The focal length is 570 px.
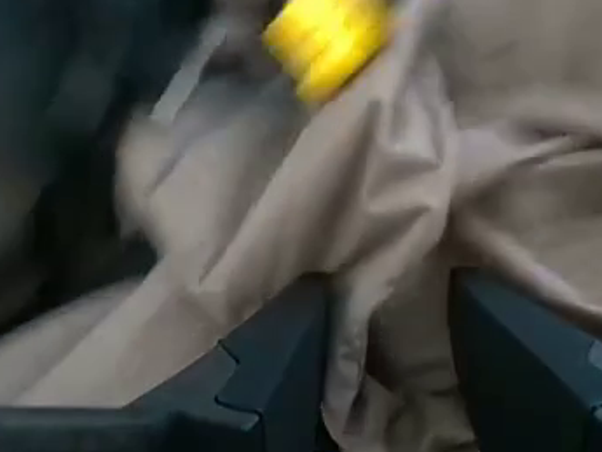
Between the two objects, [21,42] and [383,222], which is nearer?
[383,222]

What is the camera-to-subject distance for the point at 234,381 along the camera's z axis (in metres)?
0.064

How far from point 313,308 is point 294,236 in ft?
0.059

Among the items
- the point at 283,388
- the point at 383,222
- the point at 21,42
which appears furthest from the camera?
the point at 21,42

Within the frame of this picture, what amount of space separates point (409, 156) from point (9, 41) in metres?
0.103

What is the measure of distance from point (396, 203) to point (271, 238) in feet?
0.074

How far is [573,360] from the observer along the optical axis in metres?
0.068

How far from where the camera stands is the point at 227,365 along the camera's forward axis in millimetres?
67

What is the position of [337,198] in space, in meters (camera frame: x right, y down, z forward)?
(0.007, -0.005, 0.098)

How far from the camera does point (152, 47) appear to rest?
0.136m

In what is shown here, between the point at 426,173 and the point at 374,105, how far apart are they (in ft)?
0.048

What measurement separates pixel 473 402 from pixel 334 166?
46 millimetres

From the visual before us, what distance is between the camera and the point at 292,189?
0.319 feet

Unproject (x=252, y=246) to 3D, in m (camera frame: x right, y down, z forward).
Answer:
(-0.008, 0.004, 0.100)

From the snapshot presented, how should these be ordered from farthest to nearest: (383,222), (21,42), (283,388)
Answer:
(21,42)
(383,222)
(283,388)

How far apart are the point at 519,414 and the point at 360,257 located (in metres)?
0.037

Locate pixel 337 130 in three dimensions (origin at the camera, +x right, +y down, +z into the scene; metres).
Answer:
(0.006, -0.016, 0.095)

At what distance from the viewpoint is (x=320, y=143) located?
96 mm

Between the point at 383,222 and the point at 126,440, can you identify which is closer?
the point at 126,440

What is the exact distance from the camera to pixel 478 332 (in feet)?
0.291

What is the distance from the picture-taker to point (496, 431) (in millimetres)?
85

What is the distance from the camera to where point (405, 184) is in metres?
0.095
